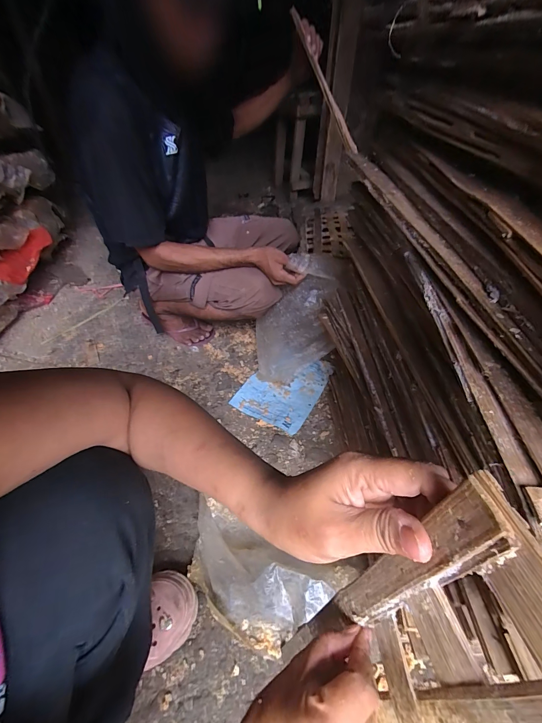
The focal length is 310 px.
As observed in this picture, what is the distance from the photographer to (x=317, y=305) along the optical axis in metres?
0.769

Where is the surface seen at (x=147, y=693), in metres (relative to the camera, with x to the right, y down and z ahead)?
(-0.182, 0.491, 0.453)

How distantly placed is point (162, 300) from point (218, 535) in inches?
26.37

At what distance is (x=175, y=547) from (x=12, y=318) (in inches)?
44.05

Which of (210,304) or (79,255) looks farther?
(79,255)

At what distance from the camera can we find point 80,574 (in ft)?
0.742

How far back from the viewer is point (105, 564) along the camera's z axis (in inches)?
9.23

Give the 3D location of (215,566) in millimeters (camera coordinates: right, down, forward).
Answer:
(-95, 351, 526)

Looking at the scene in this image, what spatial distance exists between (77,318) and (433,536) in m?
1.369

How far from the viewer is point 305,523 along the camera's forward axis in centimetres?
17.8

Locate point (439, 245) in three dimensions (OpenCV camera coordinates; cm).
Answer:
(13.5, -9.3, 24.6)

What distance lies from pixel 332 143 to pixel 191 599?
68.39 inches

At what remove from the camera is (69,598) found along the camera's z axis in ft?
0.732

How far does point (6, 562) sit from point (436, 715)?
0.885 feet

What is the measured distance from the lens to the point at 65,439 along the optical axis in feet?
0.777

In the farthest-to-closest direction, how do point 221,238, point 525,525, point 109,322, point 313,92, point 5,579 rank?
point 313,92 > point 109,322 > point 221,238 > point 5,579 > point 525,525

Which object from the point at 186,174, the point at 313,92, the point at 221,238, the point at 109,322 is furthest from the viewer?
the point at 313,92

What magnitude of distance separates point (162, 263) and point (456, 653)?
0.819 meters

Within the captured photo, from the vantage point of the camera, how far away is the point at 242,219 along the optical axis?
41.31 inches

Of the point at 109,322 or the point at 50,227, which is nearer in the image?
the point at 109,322

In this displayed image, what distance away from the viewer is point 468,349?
20.2 centimetres

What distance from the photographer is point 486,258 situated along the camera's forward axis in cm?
20.1

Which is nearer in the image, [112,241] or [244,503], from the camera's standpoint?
[244,503]
